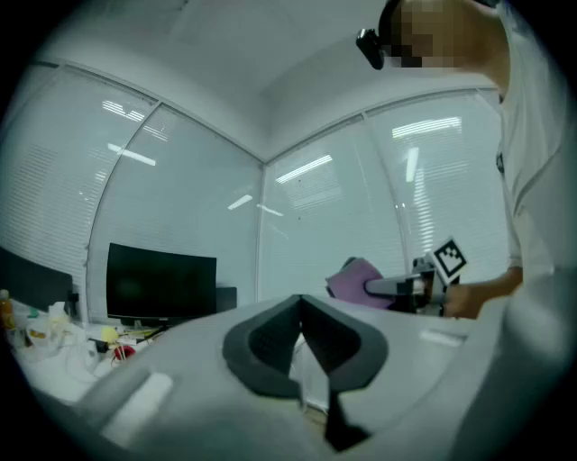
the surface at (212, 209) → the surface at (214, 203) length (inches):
2.4
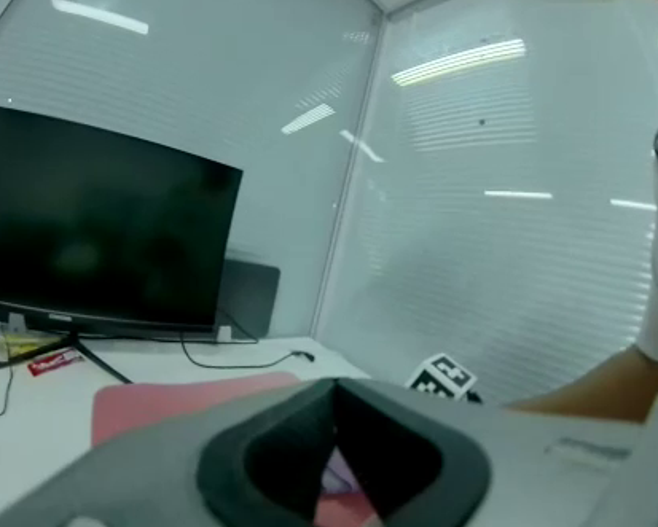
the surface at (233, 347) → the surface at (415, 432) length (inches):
29.4
